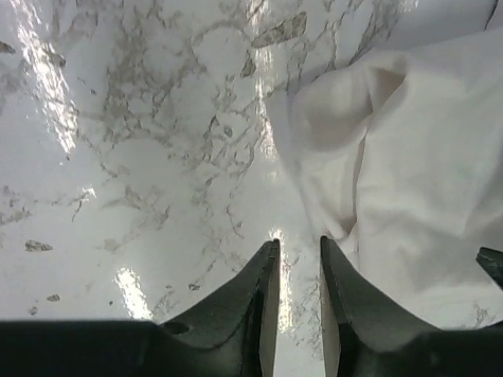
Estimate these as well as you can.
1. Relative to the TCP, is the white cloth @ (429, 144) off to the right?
Yep
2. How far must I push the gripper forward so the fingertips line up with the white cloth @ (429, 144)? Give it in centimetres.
Approx. 8.2 centimetres
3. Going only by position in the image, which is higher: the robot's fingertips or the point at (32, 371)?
The robot's fingertips
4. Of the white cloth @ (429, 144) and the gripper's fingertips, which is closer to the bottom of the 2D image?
The gripper's fingertips
